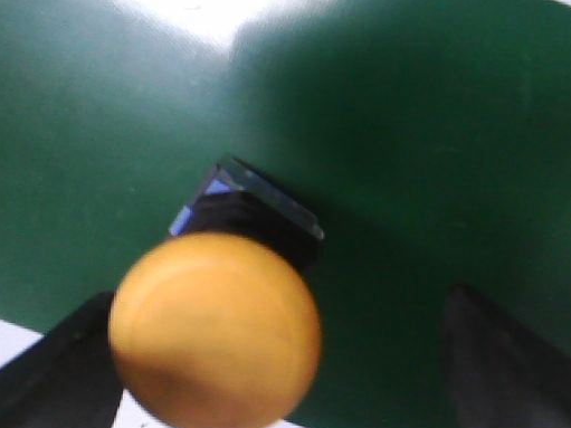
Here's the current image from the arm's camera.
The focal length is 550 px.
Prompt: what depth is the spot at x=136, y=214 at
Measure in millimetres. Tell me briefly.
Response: The depth of the spot at x=136, y=214 is 171mm.

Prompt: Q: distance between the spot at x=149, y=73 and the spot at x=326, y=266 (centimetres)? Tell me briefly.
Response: The distance separating the spot at x=149, y=73 and the spot at x=326, y=266 is roughly 8.0cm.

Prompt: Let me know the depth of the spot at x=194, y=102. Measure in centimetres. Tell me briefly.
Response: Looking through the camera, the spot at x=194, y=102 is about 16.2cm away.

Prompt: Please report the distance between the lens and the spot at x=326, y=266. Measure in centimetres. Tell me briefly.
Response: The depth of the spot at x=326, y=266 is 17.4cm.

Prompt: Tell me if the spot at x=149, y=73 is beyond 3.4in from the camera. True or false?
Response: True.

